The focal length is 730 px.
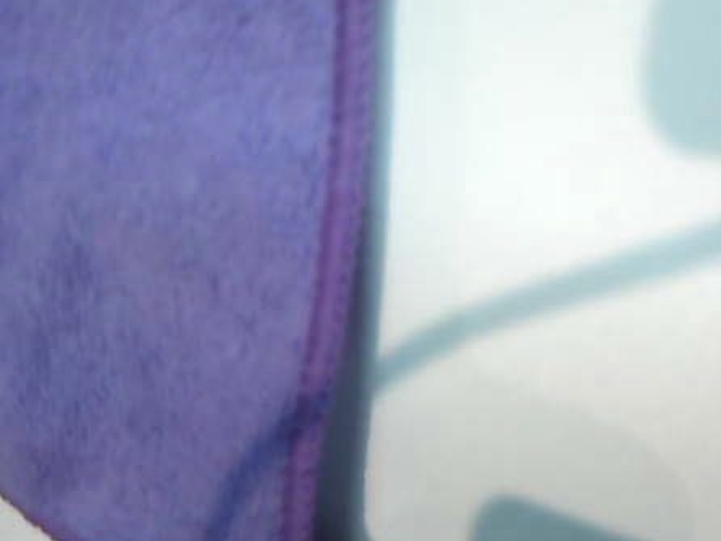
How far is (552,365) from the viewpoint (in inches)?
3.30

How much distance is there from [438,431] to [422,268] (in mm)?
21

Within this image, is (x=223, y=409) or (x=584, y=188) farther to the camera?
(x=223, y=409)

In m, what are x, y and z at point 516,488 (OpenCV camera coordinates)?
(0.019, 0.027, 0.089)

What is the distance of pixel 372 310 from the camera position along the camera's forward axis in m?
0.099

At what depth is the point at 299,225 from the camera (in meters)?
0.098

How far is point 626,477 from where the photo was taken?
0.080m

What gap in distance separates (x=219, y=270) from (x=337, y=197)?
2.3 centimetres

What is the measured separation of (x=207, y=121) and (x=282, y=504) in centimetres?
5.5

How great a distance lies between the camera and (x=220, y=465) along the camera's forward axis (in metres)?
0.114

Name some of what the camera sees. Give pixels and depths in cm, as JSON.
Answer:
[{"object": "hem", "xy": [332, 233], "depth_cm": 9.5}]

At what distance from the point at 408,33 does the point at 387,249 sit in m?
0.027

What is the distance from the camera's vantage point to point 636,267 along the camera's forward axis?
0.077 m

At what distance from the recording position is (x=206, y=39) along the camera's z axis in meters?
0.100

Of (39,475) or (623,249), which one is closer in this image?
(623,249)

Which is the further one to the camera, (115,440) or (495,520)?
(115,440)

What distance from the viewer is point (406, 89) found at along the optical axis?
0.298ft

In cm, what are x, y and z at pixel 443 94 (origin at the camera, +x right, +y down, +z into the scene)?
(1.0, -2.1, 8.8)
